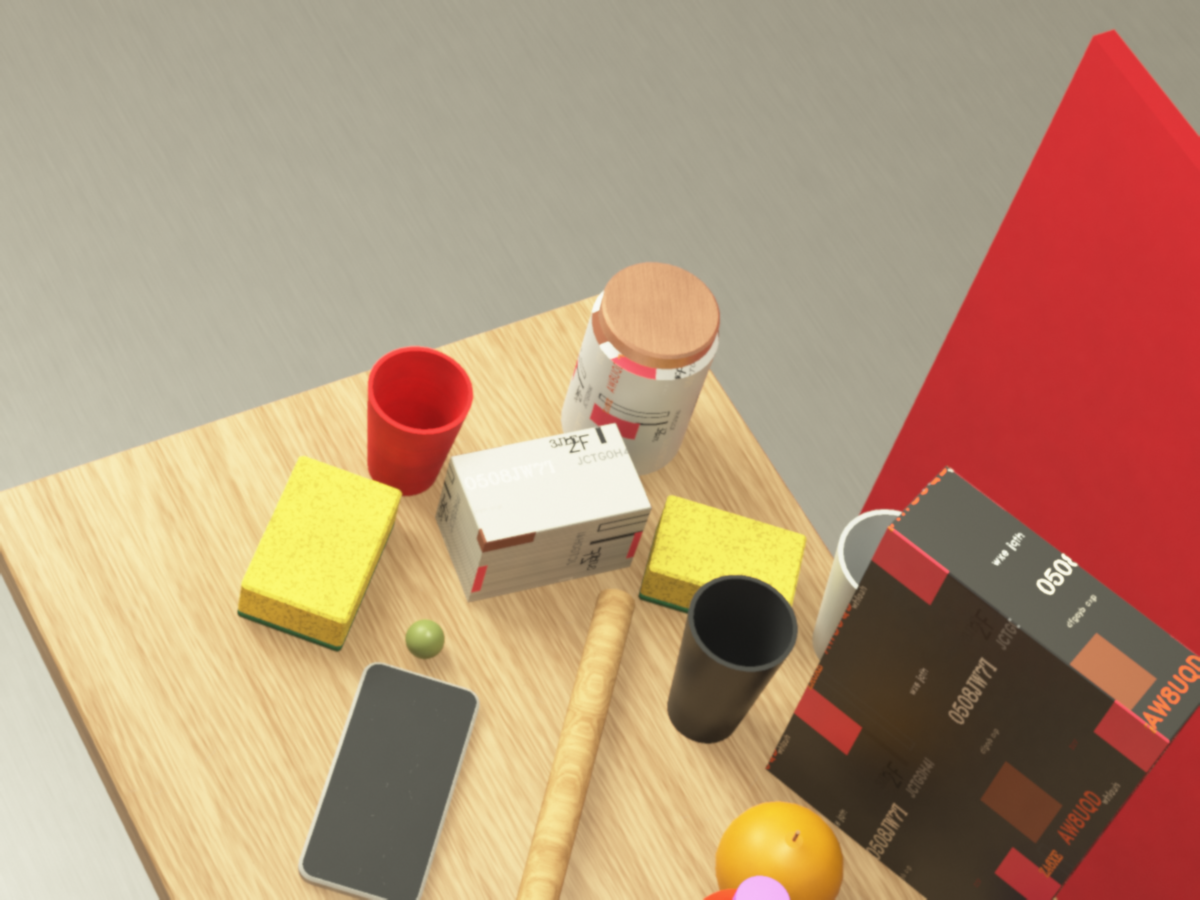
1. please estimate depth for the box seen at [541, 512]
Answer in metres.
1.70 metres
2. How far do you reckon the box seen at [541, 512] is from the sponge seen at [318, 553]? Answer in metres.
0.14 metres
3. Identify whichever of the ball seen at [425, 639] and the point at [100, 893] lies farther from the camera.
the point at [100, 893]
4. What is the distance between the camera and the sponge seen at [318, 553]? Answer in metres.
1.69 metres
